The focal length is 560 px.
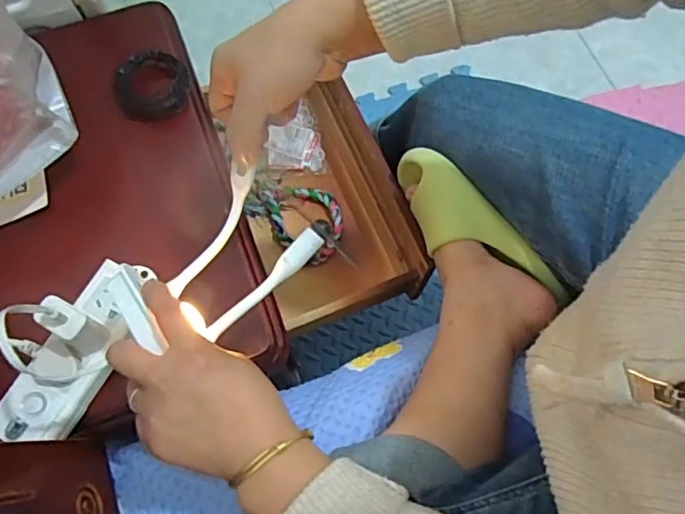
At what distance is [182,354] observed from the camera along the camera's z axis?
13.40 inches

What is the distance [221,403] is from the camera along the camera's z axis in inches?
13.36

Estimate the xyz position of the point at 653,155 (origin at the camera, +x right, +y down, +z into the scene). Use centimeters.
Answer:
(27.3, -8.9, 49.9)

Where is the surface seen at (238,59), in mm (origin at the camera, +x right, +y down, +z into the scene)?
(-66, -124, 351)

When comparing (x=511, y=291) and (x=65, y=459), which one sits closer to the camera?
(x=65, y=459)

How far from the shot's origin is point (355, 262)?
73.7cm

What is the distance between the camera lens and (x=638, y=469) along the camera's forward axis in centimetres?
23.2

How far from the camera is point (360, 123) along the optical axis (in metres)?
0.694

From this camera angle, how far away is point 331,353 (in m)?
0.968

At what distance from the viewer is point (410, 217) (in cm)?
64.7

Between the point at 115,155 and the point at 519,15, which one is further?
the point at 115,155

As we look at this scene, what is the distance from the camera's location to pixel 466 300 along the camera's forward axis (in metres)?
0.542

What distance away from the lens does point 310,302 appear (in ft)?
2.348

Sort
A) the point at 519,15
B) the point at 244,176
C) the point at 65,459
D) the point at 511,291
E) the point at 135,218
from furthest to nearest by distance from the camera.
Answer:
the point at 135,218 > the point at 511,291 > the point at 65,459 > the point at 244,176 > the point at 519,15

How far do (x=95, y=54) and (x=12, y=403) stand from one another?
37.8cm

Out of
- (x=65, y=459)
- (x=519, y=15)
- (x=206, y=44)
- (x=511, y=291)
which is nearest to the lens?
(x=519, y=15)

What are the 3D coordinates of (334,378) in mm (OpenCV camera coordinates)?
(-8, 117, 544)

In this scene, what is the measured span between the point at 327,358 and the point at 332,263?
0.958 feet

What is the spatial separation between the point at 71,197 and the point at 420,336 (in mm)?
384

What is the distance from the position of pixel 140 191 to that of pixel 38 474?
11.77 inches

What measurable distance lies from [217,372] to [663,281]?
245mm

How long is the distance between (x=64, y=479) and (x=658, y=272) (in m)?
0.437
